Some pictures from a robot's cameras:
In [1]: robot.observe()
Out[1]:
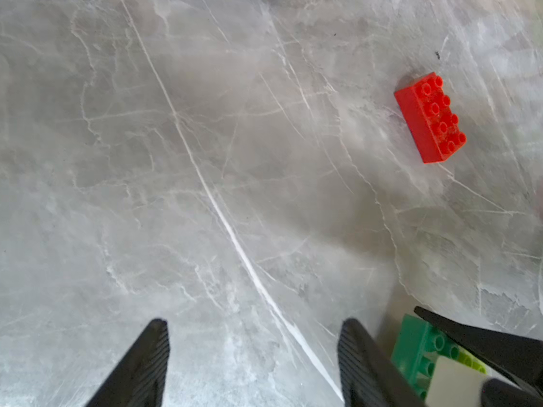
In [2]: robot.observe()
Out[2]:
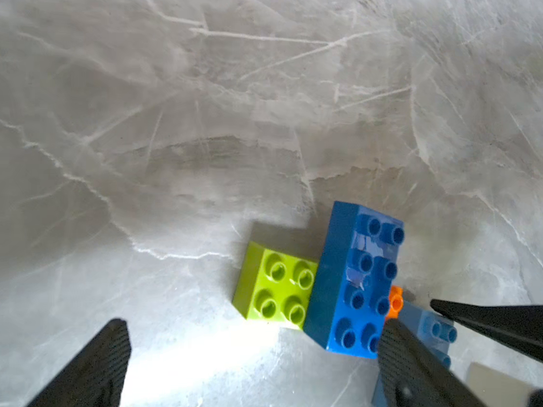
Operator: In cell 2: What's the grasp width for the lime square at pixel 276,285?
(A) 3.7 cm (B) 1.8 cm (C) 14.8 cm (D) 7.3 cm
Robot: (A)
